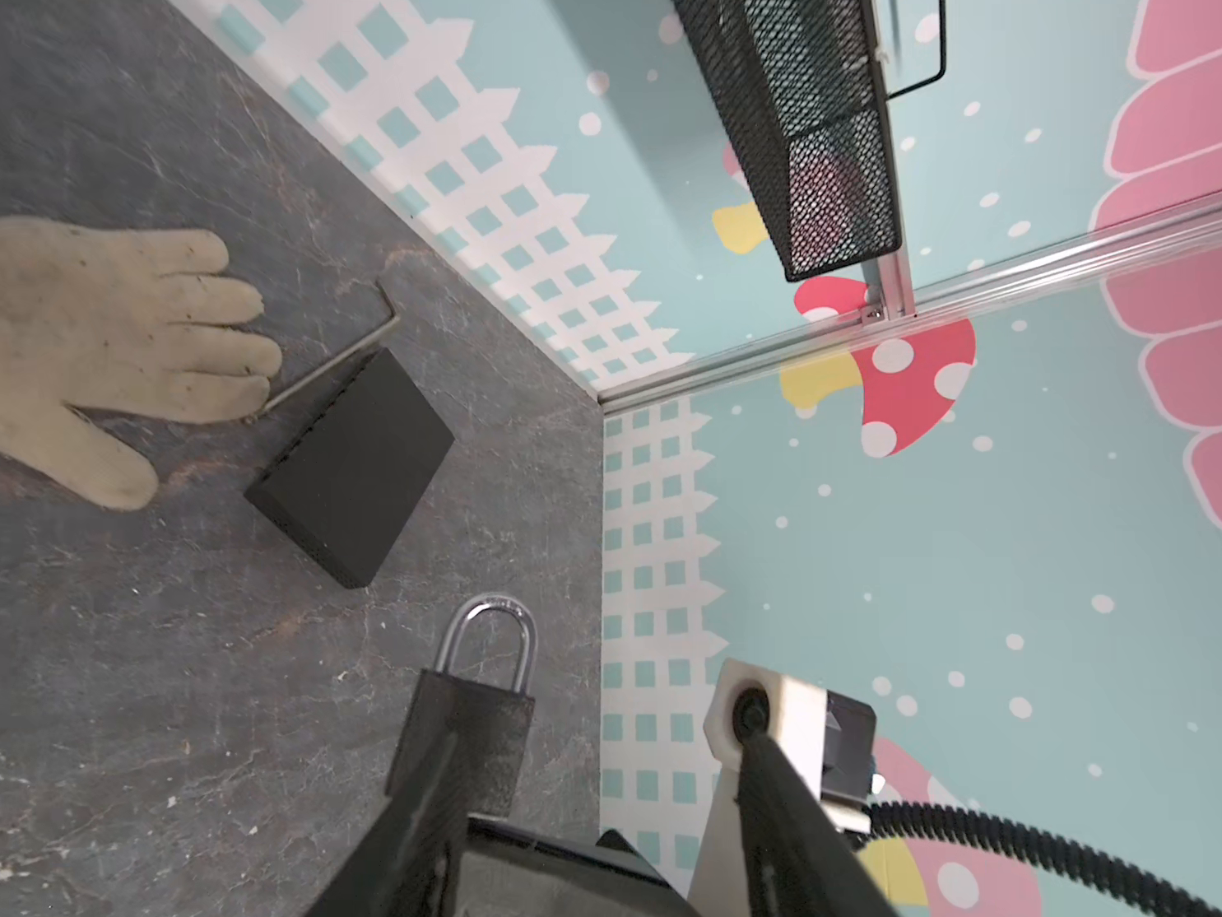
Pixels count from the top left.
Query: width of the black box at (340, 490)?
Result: 3.9 in.
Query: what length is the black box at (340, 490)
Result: 6.2 in.
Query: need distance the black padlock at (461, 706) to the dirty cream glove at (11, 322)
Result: 12.6 in.
